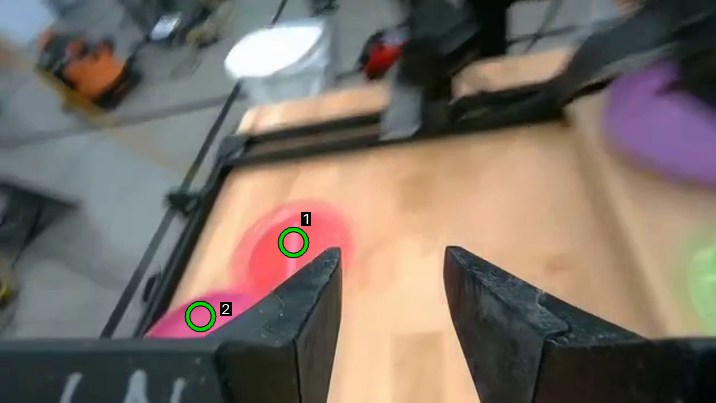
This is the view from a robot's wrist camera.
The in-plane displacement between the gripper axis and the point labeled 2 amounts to 20.1 cm to the left and 21.4 cm down.
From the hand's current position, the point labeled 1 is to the left.
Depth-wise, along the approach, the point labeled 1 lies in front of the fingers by 33.6 cm.
